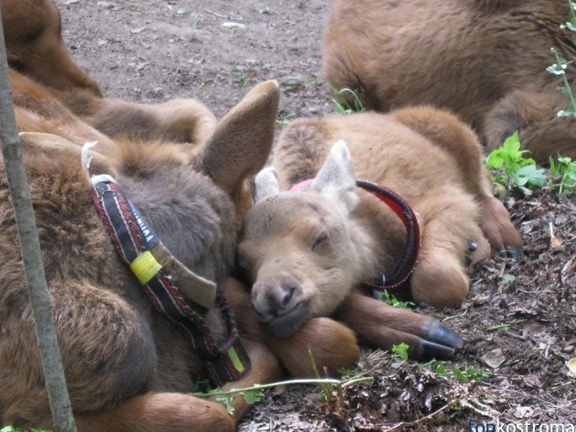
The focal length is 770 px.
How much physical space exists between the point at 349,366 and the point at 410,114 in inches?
129

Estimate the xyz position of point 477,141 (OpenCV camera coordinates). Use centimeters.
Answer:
(168, -66, 688)

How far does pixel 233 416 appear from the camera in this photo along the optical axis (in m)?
3.65

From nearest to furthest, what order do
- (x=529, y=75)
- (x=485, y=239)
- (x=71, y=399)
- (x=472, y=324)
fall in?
1. (x=71, y=399)
2. (x=472, y=324)
3. (x=485, y=239)
4. (x=529, y=75)

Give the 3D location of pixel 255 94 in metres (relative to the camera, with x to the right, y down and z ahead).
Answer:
(-0.18, -0.65, 4.13)

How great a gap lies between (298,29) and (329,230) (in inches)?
237

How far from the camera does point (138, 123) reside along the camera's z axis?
6.54 metres

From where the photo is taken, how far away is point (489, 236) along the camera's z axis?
5834mm

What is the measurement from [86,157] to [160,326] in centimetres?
90

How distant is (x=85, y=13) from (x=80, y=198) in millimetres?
7067

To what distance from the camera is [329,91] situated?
8322mm

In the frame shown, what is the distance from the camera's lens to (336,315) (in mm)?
4538

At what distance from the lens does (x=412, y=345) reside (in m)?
4.24

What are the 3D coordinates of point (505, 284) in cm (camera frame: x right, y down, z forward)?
(139, 44, 498)

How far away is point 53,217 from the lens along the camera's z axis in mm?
3534

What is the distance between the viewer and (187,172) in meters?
4.11

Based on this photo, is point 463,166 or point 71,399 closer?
point 71,399

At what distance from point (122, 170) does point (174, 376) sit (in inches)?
43.9

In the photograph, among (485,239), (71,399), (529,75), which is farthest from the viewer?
(529,75)

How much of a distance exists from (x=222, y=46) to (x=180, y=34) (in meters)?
0.62

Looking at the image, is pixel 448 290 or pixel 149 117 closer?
pixel 448 290

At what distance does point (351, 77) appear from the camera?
7989mm

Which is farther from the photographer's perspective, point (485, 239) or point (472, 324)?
point (485, 239)
